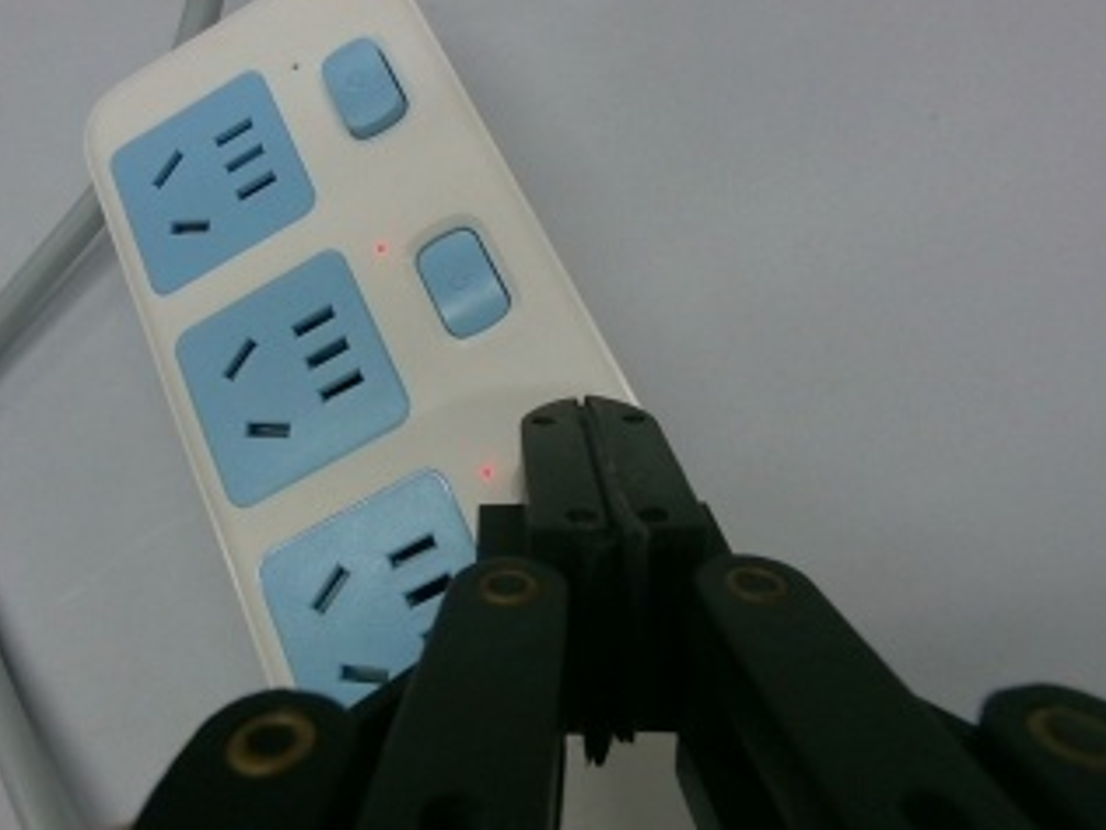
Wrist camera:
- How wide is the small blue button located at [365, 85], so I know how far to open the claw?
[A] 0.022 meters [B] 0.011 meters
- B
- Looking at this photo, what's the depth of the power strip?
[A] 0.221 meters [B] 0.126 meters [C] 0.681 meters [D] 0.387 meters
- B
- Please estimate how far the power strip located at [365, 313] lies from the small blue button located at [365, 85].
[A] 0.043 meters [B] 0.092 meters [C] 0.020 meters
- A
